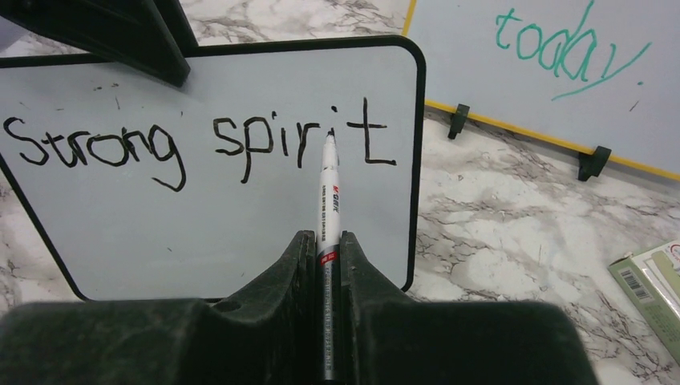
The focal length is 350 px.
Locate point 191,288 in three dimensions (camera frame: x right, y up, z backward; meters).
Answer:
(-0.131, -0.081, -0.301)

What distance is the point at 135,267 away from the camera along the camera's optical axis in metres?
0.285

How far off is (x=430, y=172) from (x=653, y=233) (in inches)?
9.20

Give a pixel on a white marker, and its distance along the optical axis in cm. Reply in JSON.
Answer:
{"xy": [329, 193], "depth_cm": 15.5}

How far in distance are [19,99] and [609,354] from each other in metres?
0.490

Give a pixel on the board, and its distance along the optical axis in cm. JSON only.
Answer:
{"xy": [200, 217], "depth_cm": 26.5}

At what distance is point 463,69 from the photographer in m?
0.379

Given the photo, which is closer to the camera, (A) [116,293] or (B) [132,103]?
(B) [132,103]

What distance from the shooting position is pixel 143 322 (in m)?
0.034

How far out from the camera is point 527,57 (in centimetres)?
35.5

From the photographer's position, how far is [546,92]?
0.361 m

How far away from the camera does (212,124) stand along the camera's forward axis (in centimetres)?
22.8

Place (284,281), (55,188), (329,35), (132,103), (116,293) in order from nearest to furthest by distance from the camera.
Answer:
(284,281)
(132,103)
(55,188)
(116,293)
(329,35)

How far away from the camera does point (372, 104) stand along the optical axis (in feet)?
0.743

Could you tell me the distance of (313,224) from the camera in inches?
10.79

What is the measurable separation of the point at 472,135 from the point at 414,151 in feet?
0.652

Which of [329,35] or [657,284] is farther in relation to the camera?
[329,35]

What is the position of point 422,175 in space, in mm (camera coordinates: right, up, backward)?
(90, 22, -389)

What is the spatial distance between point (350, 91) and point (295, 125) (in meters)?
0.043
